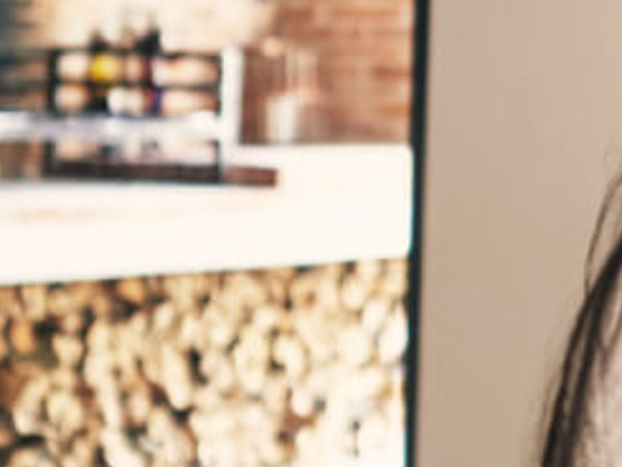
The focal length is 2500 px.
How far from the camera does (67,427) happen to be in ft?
18.8

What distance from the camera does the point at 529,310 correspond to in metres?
3.12

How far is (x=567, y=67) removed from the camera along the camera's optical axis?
3.07 metres

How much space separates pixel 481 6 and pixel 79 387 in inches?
112

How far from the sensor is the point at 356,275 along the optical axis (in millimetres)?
6521

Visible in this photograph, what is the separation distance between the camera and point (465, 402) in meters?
3.19

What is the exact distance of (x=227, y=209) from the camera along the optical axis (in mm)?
6138

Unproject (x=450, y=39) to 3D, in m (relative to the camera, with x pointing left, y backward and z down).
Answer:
(-0.17, -3.16, -0.24)

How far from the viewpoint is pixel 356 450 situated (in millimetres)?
6584

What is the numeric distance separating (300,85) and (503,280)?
13.9 feet

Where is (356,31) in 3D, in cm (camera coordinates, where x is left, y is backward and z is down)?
(-14, -743, -59)

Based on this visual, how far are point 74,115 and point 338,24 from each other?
3.63ft

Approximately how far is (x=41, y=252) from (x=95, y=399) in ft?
1.24

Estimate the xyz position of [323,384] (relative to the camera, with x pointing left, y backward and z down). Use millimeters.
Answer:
(-37, -6415, 379)

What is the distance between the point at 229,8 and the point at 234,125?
26.3 inches

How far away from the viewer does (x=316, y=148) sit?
6.62 metres

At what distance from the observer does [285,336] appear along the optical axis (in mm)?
6309
